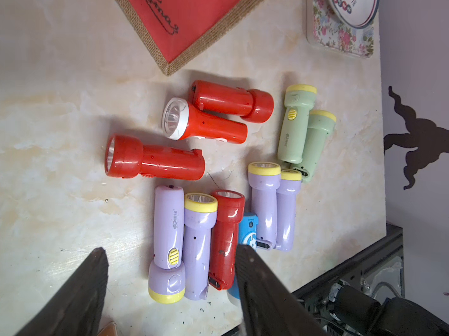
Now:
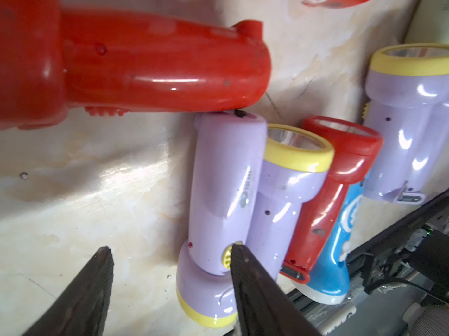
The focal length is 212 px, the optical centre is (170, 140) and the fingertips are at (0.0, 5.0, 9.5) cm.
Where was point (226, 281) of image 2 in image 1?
[171, 272]
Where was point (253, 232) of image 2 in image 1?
[189, 250]
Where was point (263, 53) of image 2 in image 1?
[201, 160]
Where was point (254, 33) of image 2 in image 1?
[198, 153]
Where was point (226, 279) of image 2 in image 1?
[172, 270]
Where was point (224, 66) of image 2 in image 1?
[187, 163]
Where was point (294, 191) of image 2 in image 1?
[203, 223]
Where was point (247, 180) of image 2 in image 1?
[174, 215]
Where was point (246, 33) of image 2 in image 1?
[196, 153]
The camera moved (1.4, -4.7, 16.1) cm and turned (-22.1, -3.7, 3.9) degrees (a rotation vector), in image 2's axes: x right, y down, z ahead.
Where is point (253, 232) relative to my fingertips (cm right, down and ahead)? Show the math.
Match in image 1: (189, 250)
Lens distortion: small, but non-square pixels can throw off triangulation
Estimated depth ≈ 13.9 cm
Right of the camera ≈ 5.5 cm
Down from the camera ≈ 5.7 cm
Offset = (right, down, depth) − fingertips = (5.5, 5.7, 13.9) − (0.0, 5.0, 9.5) = (5.5, 0.7, 4.4) cm
If I closed now, would that point be between the fingertips? no
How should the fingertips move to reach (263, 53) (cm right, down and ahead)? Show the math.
Match in image 1: (201, 160)
Lens distortion: small
With the camera's turn undone = (201, 160) rotated by (22.1, 3.7, -3.9) degrees = (215, 73)
Disparity in x = 215 − 263 = -48 px
Pixels from centre = 215 − 170 = 45 px
Depth = (focal length × move right − pixels from centre × move ahead) / disparity = (212 × 1.4 − 45 × 16.1) / (-48) = (296.8 − 724.5) / (-48) = -427.7 / (-48) = 8.9 cm
Right of the camera ≈ 3.9 cm
Down from the camera ≈ -3.4 cm
Offset = (right, down, depth) − fingertips = (3.9, -3.4, 8.9) − (0.0, 5.0, 9.5) = (3.9, -8.4, -0.6) cm
If I closed now, would that point be between the fingertips? no
